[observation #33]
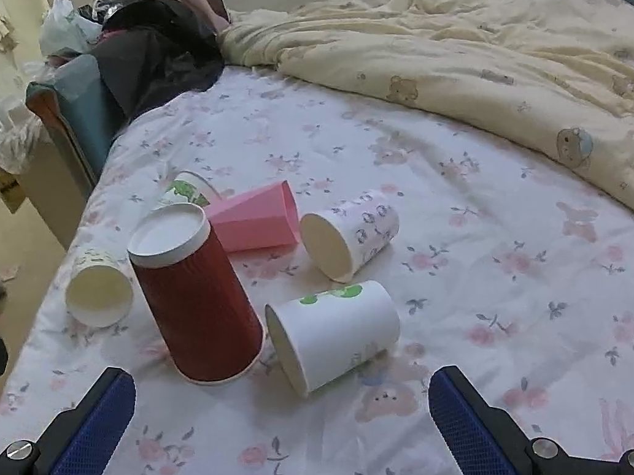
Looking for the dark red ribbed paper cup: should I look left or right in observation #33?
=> left
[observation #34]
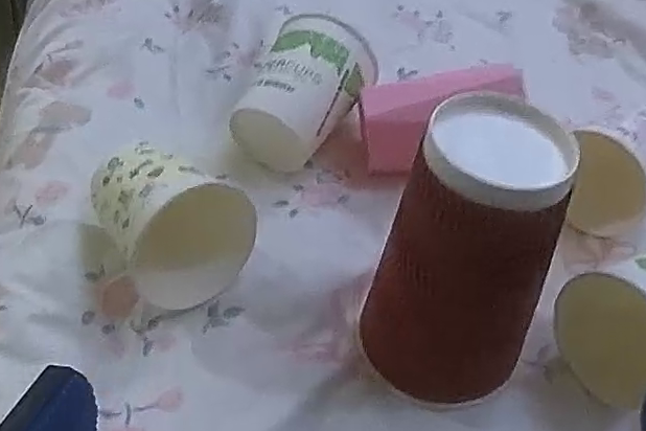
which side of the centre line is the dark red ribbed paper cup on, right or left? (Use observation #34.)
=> right
